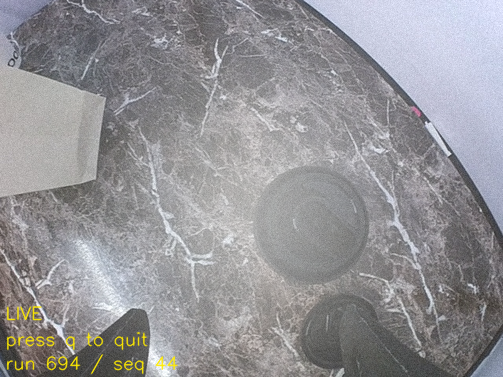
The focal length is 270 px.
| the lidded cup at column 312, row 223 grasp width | 3.2 inches. |
